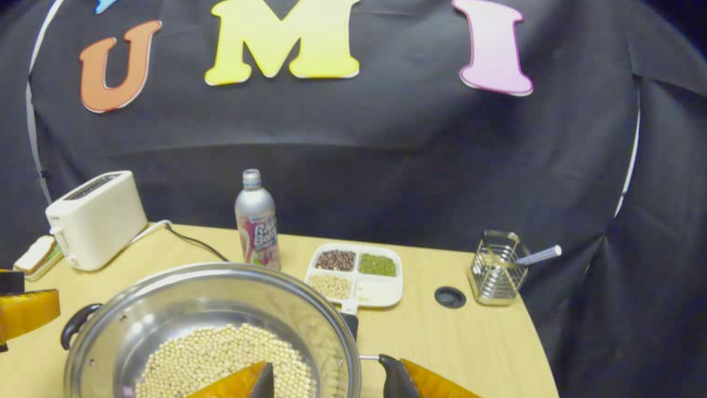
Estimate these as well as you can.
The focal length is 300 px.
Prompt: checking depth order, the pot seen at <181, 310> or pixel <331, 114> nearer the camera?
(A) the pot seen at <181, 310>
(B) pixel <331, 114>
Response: (A)

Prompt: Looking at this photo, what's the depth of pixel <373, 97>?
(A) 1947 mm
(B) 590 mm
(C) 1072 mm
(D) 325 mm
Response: (B)

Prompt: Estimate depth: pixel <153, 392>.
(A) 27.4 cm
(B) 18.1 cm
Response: (B)

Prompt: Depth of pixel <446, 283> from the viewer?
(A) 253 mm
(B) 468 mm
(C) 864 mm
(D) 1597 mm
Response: (B)

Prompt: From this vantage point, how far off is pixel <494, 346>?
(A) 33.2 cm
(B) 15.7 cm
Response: (A)

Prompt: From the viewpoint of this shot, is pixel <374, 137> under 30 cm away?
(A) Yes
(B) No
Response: (B)

